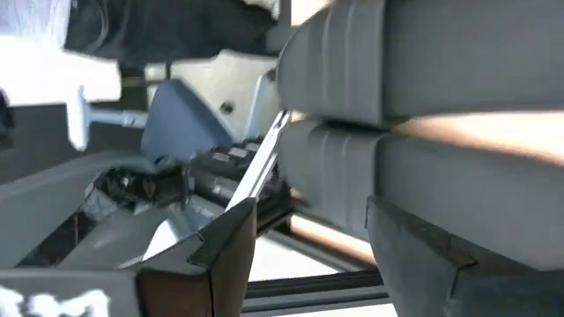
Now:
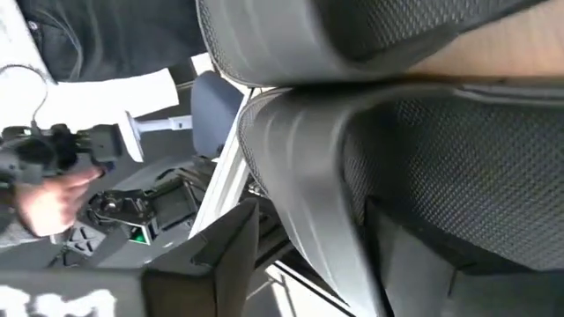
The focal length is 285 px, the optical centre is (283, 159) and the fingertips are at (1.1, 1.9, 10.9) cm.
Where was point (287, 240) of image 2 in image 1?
[287, 213]
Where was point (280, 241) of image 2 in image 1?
[280, 214]
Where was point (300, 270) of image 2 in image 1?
[290, 235]
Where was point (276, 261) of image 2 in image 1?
[269, 230]
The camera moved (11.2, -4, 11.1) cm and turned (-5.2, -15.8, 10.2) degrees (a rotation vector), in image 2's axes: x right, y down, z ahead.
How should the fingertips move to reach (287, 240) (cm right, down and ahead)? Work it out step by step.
Same point in image 1: (287, 213)
Lens distortion: small
Corrected for the turn = (287, 213) rotated by (5.2, 15.8, -10.2) degrees = (375, 180)
Parallax in x = 375 - 287 = 88 px
Pixels from centre = 375 - 283 = 92 px
Depth = (focal length · move right - pixels from centre · move ahead) / parallax = (285 · 11.2 - 92 · 11.1) / 88 = (3192 - 1021.2) / 88 = 2170.8 / 88 = 24.7 cm
Right of the camera = (x - centre x) · depth / focal length = (287 - 283) · 24.7 / 285 = 0.3 cm
Down from the camera = (y - centre y) · depth / focal length = (240 - 159) · 24.7 / 285 = 7.0 cm
From the fingertips = (right, down, depth) - fingertips = (0.3, 7.0, 24.7) - (1.1, 1.9, 10.9) = (-0.8, 5.1, 13.8) cm
Would the fingertips close on that exact spot? no
